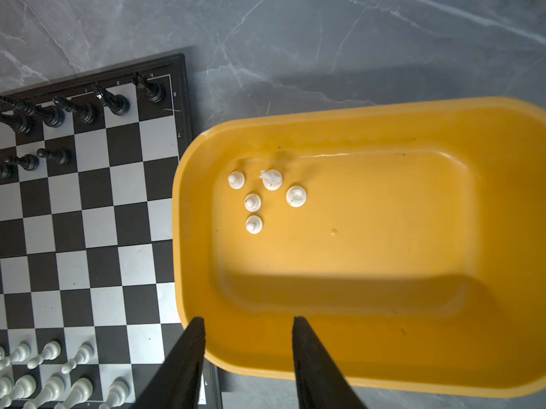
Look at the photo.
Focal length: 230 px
Q: What's the distance to pixel (x=343, y=302) from the camera position, in centimetres?
A: Roughly 21.5 cm.
Q: At what distance from the camera does the yellow tray at (x=425, y=375) appear, in centimetres?
A: Roughly 15.5 cm.
Q: depth of pixel (x=54, y=106)
I need it in centimetres.
A: Roughly 20.1 cm.
Q: How far does pixel (x=137, y=387) lie from the point of view of this shot, in centimetres?
A: Roughly 21.1 cm.
Q: What's the distance to pixel (x=133, y=232) from the camera position, in centimetres?
A: Roughly 20.6 cm.
Q: how far pixel (x=132, y=322) from pixel (x=135, y=391)
I need it in centimetres.
A: Roughly 6.3 cm.
Q: What's the depth of pixel (x=457, y=234) in this frame, in centimetres?
A: Roughly 21.0 cm.
